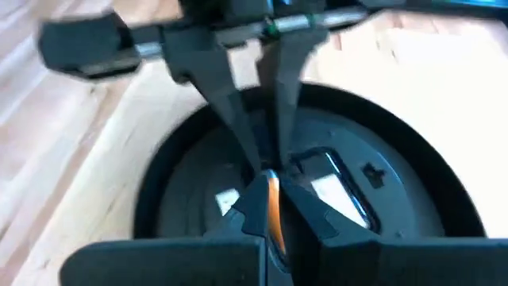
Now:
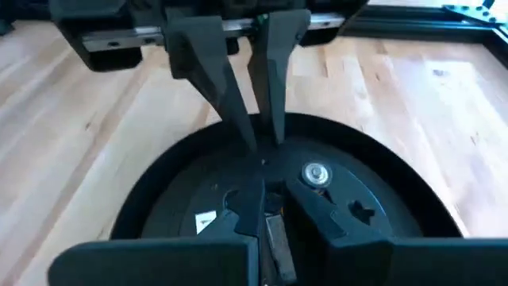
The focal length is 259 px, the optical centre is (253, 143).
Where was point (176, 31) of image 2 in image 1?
moved
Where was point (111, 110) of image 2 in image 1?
hidden
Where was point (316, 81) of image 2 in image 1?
[330, 52]
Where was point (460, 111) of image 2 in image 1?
[475, 89]
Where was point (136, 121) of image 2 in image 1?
[144, 88]
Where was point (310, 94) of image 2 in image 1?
[324, 65]
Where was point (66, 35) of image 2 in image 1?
moved
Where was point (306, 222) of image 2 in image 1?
on the gripper
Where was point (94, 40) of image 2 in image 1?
moved
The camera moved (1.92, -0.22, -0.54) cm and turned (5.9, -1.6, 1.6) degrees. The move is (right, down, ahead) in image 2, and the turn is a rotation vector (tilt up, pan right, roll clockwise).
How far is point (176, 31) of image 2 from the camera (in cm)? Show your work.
Same point in image 1: it moved, so can't triangulate
Depth: about 13.5 cm
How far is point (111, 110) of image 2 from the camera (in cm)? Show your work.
Same point in image 1: hidden, so can't triangulate
Depth: about 27.4 cm
